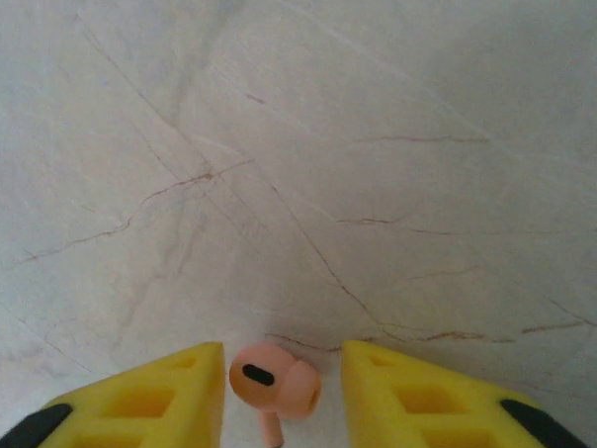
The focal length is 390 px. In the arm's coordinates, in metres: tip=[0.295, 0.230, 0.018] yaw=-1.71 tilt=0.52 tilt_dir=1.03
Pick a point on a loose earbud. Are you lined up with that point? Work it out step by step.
Loose earbud: pixel (274, 379)
Where the gripper would land: (284, 358)
Gap right in the picture ≈ -0.001 m
Gap up in the picture ≈ -0.005 m
Picture right, in the arm's axes = (cos(yaw), sin(yaw)) = (cos(-1.71), sin(-1.71)) = (-0.139, -0.990)
Picture up, in the arm's axes = (-sin(yaw), cos(yaw)) = (0.990, -0.139)
Move = gap right * picture right + gap up * picture up = -0.001 * (-0.139, -0.990) + (-0.005) * (0.990, -0.139) = (-0.005, 0.002) m
New position = tip + move = (0.295, 0.230) + (-0.005, 0.002) = (0.290, 0.232) m
Distance to move = sqrt((-0.005)^2 + 0.002^2) = 0.005 m
Lined up (within 0.02 m)? 0.005 < 0.02, so yes
